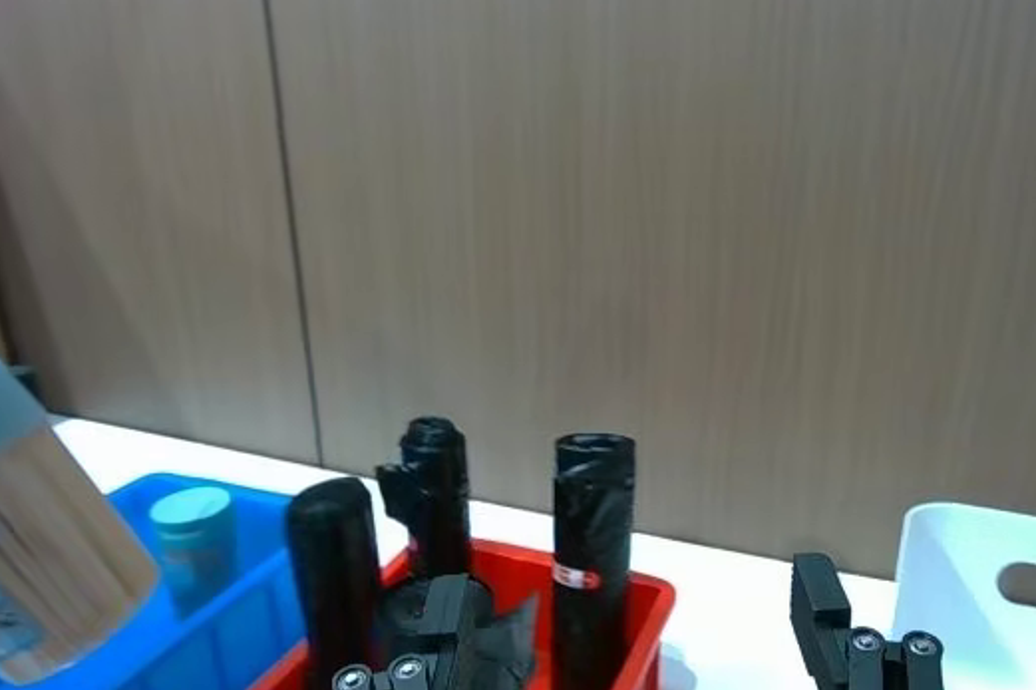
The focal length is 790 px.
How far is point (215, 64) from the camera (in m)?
0.656
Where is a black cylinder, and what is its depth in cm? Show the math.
Position in the image: (593, 486)
Edge pixels: (552, 576), (626, 577)
Size in the image = √((626 - 552)² + (577 - 576)²) = 74 px
Actual size ≈ 4.1 cm
Distance = focal length · actual size / size in the image = 790 · 4.1 / 74 = 43.8 cm
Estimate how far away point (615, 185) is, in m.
0.575
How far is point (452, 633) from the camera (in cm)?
14.5
